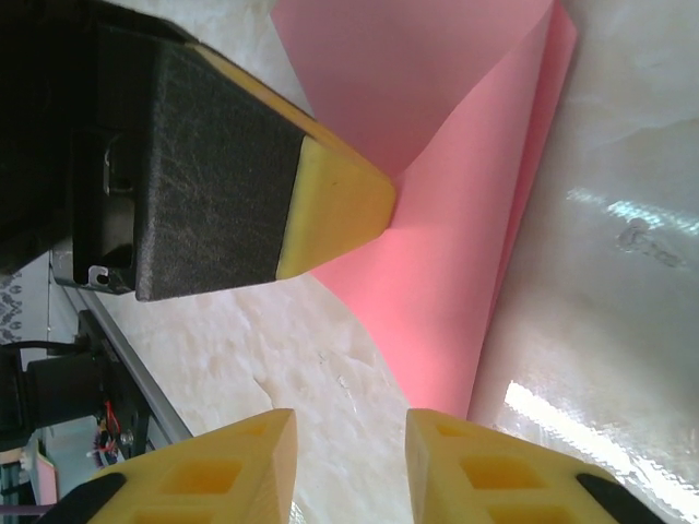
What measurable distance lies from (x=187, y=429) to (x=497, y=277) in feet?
0.863

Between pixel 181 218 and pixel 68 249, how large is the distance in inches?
1.09

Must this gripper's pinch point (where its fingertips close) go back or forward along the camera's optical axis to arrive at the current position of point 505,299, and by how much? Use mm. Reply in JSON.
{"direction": "forward", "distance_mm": 39}

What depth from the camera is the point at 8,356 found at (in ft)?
1.116

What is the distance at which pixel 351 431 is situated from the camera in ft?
0.605

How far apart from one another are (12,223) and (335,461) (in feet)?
0.527

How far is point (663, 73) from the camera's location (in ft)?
0.331

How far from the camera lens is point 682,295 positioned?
0.330 ft

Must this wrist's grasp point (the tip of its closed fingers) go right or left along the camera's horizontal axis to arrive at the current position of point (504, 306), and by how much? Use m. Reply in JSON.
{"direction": "right", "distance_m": 0.047}

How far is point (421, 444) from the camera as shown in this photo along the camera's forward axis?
0.076 m

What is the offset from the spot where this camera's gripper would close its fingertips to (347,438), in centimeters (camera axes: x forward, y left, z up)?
(9.2, 0.2, -3.9)

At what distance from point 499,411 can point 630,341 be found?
0.045 m

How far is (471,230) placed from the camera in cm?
13.6

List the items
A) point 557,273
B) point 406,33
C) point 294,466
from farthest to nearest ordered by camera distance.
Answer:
1. point 406,33
2. point 557,273
3. point 294,466

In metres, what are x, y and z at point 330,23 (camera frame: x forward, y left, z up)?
(0.180, 0.008, 0.103)

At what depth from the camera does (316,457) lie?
0.202m

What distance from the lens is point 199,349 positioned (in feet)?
0.929

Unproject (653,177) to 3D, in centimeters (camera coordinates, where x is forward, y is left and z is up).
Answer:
(10.3, -7.4, 2.2)

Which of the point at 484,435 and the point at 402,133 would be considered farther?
the point at 402,133

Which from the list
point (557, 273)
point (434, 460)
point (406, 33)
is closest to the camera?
point (434, 460)

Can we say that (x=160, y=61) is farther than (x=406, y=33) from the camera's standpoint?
No

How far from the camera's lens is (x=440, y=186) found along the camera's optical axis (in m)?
0.144

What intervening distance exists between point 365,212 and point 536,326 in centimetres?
6.1

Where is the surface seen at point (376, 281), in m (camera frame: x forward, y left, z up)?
(0.168, -0.010, -0.006)

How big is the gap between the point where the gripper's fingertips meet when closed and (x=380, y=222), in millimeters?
65

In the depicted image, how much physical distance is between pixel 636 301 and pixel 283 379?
160 millimetres

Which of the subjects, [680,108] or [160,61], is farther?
[680,108]
